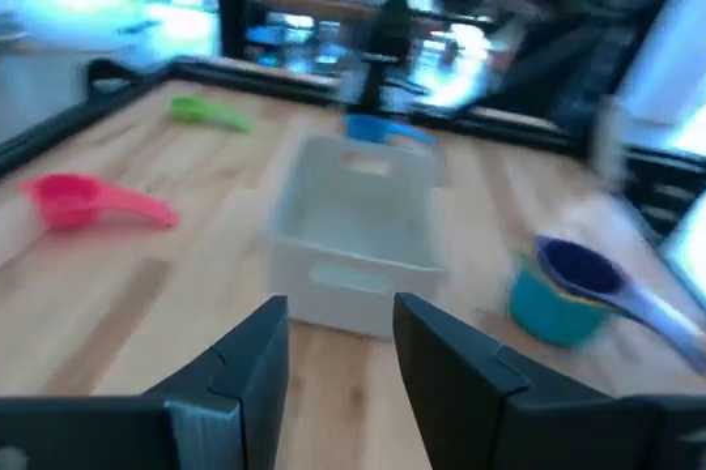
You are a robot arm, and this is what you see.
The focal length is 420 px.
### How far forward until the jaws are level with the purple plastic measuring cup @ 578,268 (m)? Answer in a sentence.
Counting only the direction the gripper points, the purple plastic measuring cup @ 578,268 is ahead of the jaw tips by 0.253 meters.

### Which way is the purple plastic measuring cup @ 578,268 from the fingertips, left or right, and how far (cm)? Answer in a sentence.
To line the gripper up with the purple plastic measuring cup @ 578,268, it needs to move 24.0 centimeters right.

